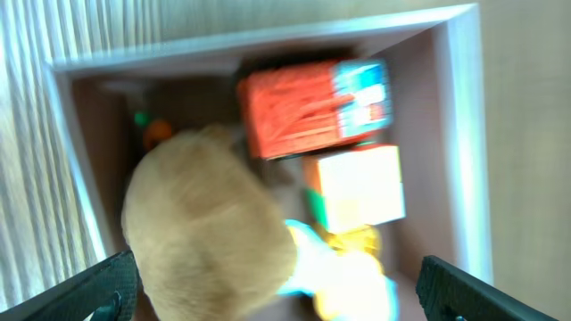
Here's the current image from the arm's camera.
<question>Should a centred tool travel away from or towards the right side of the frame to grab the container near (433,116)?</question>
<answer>towards</answer>
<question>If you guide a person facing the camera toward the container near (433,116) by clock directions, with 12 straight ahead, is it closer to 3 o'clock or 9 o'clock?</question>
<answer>9 o'clock</answer>
